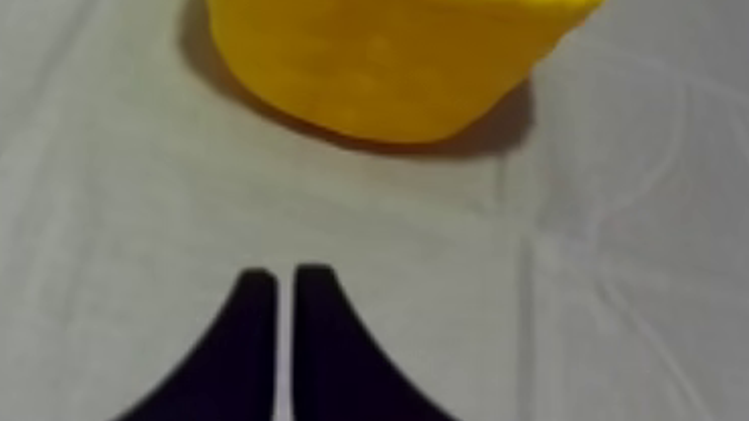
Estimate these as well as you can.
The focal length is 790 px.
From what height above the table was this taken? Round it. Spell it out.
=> Twenty-six centimetres.
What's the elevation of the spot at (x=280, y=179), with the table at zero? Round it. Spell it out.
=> Zero centimetres.
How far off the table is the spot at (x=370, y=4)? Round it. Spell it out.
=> Nine centimetres.
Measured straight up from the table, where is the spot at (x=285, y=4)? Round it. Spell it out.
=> Seven centimetres.
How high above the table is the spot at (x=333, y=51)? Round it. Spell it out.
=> Five centimetres.
